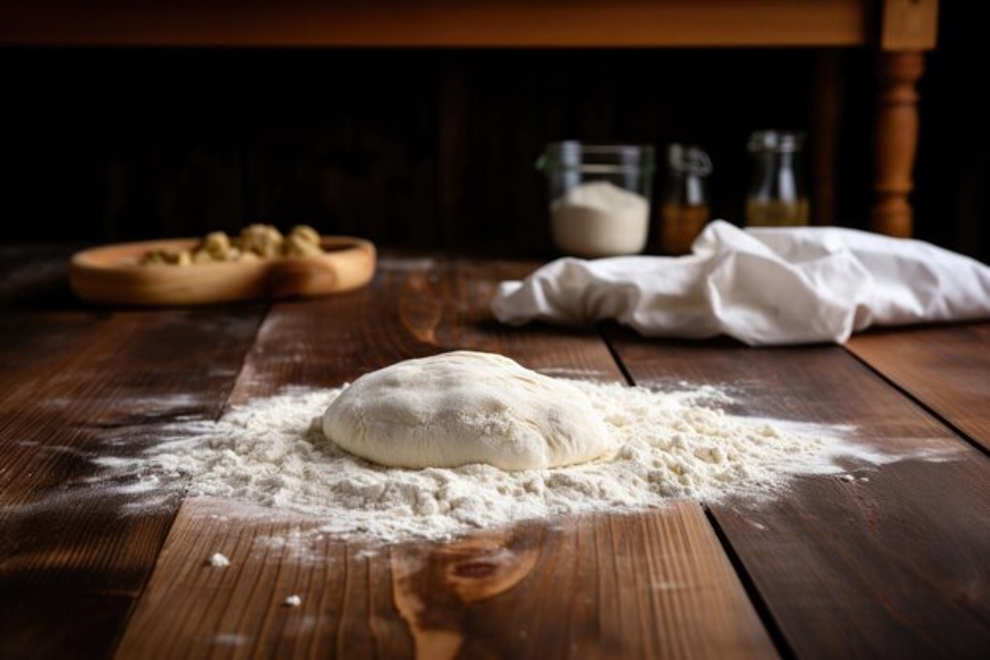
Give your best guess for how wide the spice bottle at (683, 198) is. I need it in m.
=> 0.050 meters.
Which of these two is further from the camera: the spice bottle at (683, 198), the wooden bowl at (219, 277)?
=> The spice bottle.
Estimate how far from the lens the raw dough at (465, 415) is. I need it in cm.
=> 127.6 centimeters.
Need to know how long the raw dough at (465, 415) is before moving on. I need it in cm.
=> 18.0 centimeters.
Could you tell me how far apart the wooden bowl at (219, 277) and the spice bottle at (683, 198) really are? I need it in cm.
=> 56.1 centimeters.
